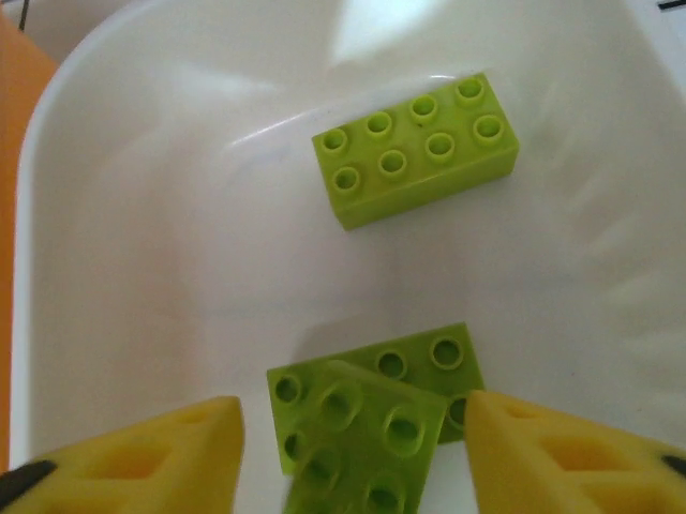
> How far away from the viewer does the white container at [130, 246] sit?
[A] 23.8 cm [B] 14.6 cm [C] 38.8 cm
B
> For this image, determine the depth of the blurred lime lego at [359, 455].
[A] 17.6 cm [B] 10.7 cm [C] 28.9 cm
B
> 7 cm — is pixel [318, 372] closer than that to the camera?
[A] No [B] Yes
A
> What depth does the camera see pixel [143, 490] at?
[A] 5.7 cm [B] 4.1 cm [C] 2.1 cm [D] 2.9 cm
A
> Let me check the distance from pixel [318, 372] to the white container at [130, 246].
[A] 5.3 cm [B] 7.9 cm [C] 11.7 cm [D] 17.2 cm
B
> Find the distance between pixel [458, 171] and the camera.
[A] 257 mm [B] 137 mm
B
